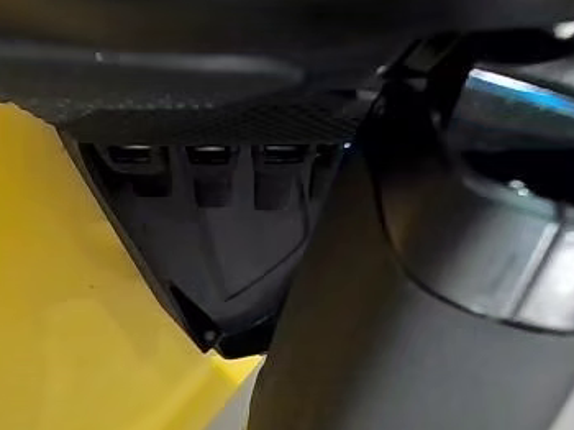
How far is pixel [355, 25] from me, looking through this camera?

48mm

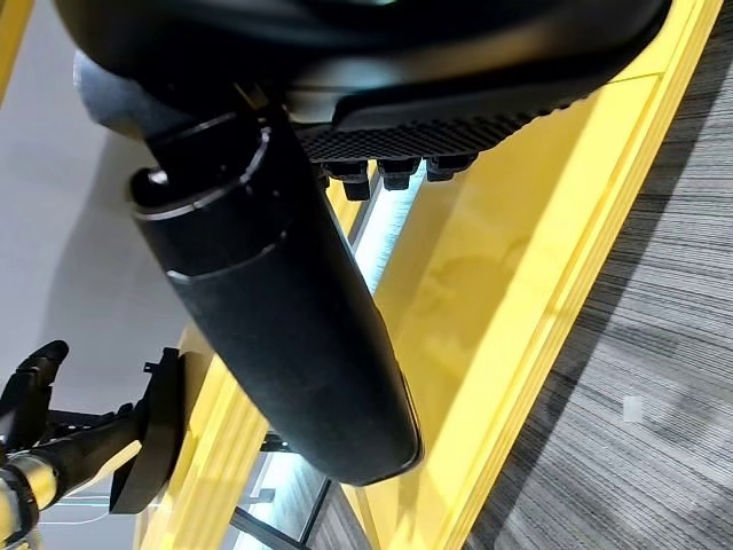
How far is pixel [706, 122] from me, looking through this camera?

541mm

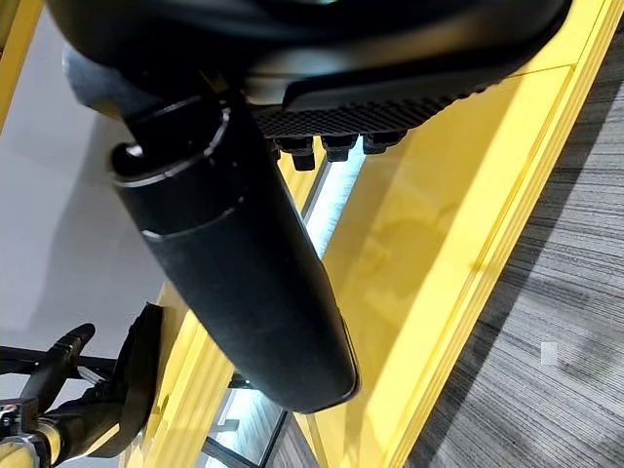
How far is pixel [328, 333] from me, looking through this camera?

86mm

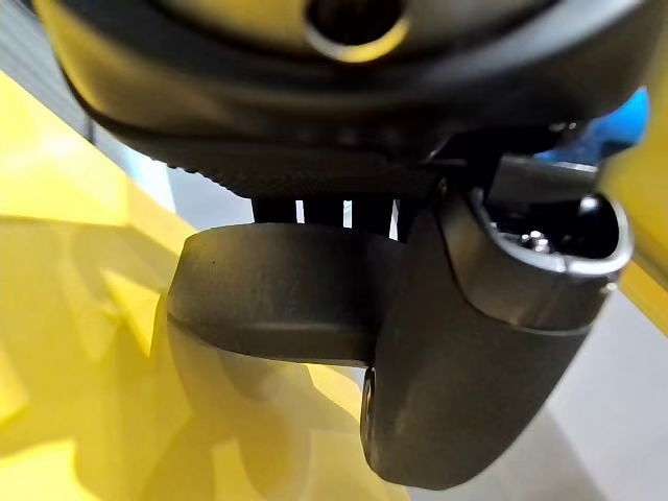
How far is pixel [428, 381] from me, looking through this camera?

65mm

